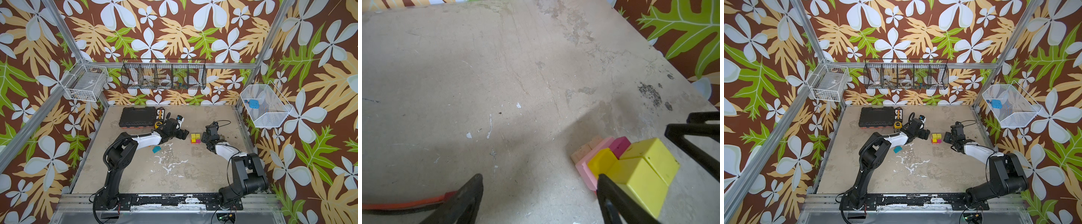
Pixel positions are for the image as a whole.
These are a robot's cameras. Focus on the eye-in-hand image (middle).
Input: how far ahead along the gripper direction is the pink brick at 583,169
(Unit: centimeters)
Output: 4 centimeters
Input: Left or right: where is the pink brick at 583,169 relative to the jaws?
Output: Right
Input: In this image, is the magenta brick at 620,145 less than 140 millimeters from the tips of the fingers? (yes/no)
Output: Yes
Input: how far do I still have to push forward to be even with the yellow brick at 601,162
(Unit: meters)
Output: 0.03 meters
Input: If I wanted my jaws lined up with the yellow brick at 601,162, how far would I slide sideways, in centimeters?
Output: Right by 7 centimeters
